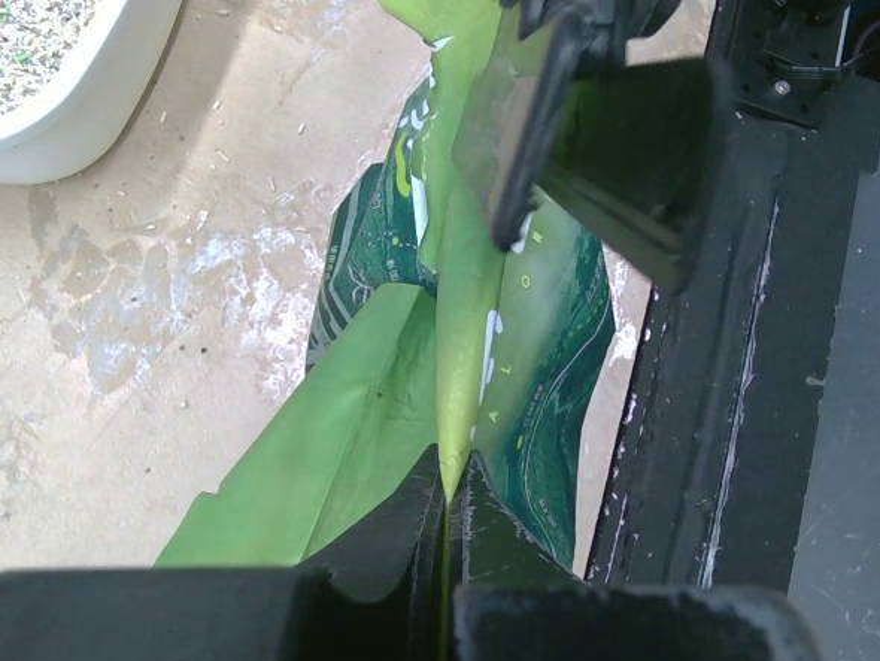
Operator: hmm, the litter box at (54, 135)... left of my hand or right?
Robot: Left
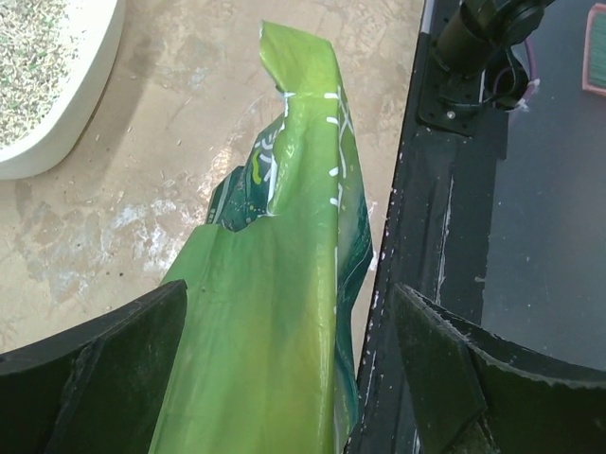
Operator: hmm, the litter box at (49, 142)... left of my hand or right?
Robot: Left
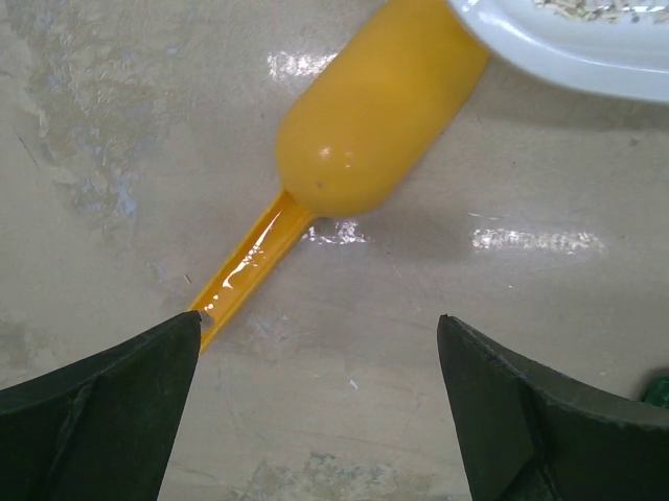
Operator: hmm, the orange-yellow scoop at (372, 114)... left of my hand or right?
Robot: Right
